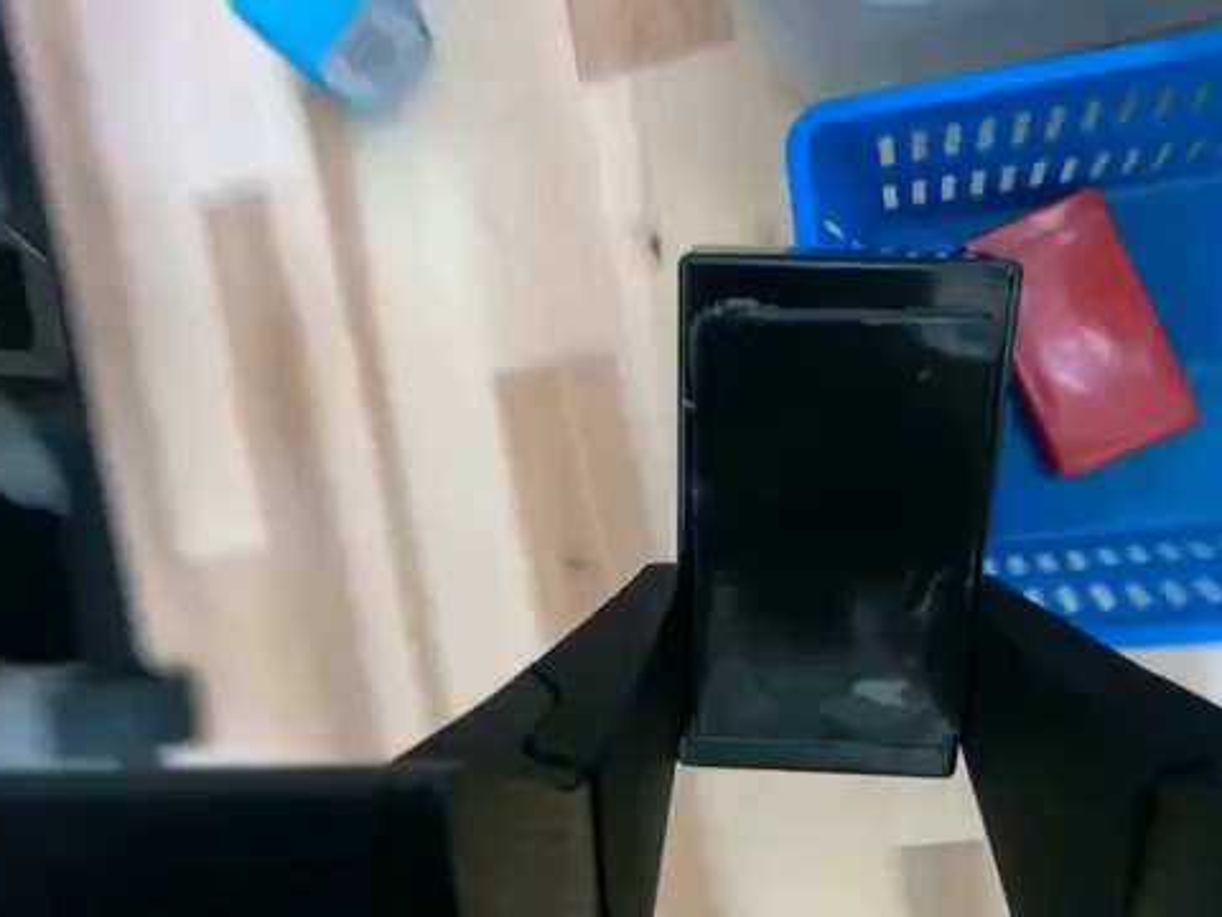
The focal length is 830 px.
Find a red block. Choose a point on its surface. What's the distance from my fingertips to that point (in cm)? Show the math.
Where the fingertips would meet: pixel (818, 602), depth ≈ 10.9 cm
Red block: pixel (1083, 324), depth ≈ 19.1 cm
Ahead = object depth - fingertip depth = 19.1 - 10.9 = 8.2 cm
Right of the fingertips ≈ 6.9 cm
Down from the fingertips ≈ -5.0 cm
Straight-line distance = sqrt(ahead^2 + right^2 + down^2) = sqrt(8.2^2 + 6.9^2 + (-5.0)^2) = 11.8 cm
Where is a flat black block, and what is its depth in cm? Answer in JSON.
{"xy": [846, 533], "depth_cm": 8.8}
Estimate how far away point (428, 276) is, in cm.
24.1
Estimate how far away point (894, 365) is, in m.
0.083
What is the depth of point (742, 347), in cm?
8.3
